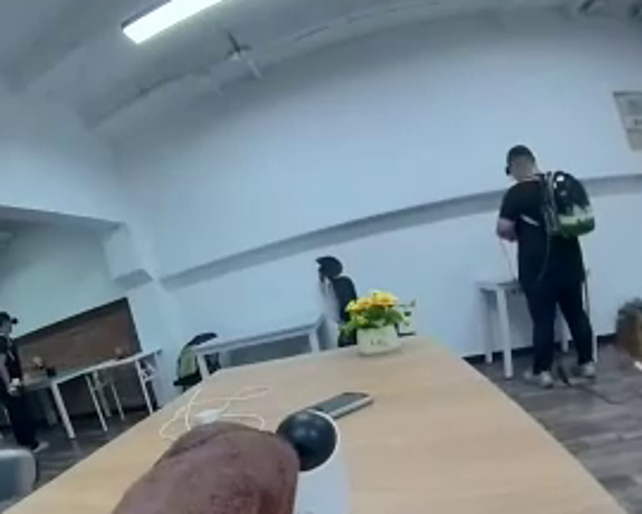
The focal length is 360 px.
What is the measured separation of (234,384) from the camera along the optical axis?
3.341 feet

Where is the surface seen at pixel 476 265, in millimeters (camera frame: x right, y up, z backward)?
(1388, -25, -3359)

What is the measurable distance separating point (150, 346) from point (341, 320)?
2.078 m

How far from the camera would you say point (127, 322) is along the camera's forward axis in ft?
11.734

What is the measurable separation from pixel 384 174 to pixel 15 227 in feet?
14.302

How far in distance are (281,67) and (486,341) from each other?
308.4 centimetres

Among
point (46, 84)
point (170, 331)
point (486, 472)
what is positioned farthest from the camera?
point (170, 331)

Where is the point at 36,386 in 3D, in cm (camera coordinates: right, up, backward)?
(-307.5, -124.6, -292.2)

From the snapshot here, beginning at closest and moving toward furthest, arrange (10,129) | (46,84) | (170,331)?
1. (10,129)
2. (46,84)
3. (170,331)

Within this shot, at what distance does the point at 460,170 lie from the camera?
3327mm

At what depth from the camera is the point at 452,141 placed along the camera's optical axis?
10.943 ft

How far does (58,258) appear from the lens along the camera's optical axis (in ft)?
11.949

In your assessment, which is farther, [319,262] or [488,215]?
[488,215]

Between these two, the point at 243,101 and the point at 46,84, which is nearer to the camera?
the point at 46,84

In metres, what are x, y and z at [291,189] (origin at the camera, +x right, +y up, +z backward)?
(-0.257, 0.621, -3.450)

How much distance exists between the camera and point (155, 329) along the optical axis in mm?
3447

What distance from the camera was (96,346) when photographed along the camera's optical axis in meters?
3.586

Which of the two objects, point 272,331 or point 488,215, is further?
point 488,215

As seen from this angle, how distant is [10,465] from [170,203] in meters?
3.729

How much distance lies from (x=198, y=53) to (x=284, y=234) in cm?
180.1

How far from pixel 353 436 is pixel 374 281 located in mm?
2980

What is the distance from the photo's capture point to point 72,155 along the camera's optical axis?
2818 mm

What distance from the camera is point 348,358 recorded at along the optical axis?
3.590 feet
